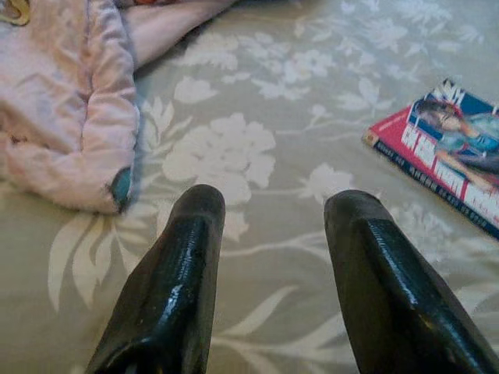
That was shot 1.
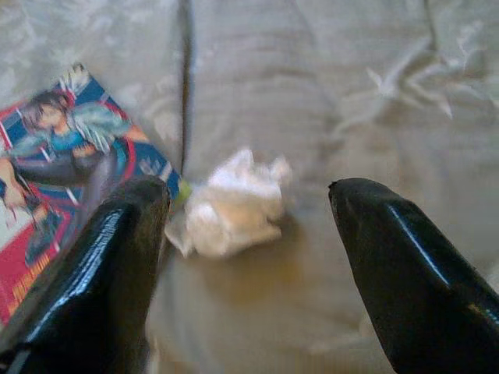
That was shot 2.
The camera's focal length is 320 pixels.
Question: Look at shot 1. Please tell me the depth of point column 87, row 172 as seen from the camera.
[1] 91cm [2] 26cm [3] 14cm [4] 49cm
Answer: 2

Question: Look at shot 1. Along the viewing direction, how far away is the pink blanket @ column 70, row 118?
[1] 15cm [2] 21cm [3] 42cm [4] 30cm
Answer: 4

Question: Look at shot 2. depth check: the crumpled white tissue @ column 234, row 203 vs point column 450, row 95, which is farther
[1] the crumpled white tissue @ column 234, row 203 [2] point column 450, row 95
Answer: 2

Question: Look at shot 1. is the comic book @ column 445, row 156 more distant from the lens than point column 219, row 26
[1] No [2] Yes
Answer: 1

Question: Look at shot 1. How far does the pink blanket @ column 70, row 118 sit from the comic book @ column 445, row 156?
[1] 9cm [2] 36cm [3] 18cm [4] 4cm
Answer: 2

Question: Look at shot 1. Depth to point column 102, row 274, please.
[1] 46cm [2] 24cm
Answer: 2

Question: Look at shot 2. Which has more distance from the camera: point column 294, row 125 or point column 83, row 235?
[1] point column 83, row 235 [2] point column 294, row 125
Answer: 2

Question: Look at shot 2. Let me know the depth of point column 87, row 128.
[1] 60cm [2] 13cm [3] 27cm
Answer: 3

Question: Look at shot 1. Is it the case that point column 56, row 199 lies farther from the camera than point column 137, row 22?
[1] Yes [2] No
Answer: 2

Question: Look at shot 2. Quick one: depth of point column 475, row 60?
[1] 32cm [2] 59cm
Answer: 1

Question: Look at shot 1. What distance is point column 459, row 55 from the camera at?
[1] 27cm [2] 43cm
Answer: 2

